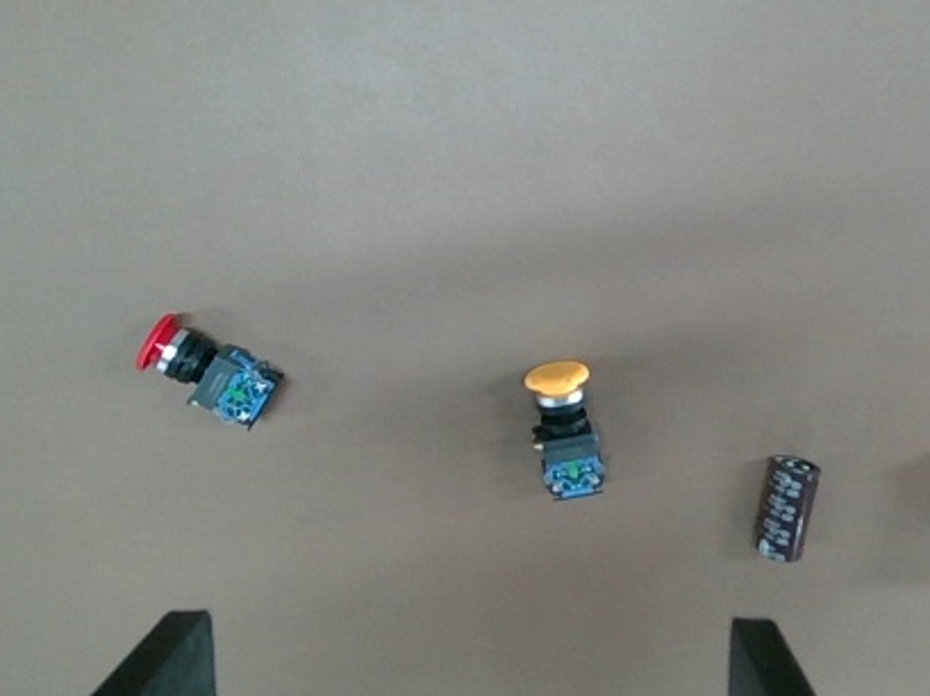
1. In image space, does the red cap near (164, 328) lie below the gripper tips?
No.
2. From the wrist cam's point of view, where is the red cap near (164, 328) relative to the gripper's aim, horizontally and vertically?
8.0 in left and 0.5 in up.
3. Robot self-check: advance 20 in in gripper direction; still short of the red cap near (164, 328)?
No.
